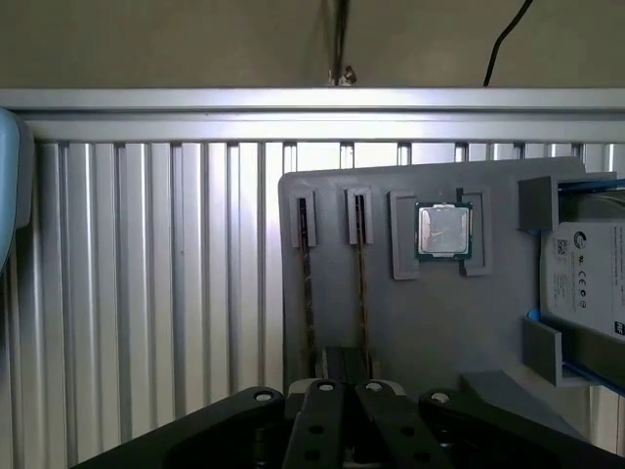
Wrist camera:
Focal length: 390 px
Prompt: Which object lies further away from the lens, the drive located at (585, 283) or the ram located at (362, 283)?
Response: ram

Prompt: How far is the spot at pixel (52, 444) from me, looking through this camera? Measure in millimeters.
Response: 277

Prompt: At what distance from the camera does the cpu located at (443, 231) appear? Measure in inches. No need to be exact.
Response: 10

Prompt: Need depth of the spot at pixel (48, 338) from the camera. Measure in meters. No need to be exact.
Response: 0.27

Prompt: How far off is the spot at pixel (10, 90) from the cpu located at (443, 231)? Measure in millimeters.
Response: 312

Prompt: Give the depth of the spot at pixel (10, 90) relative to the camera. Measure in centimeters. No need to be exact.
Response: 27

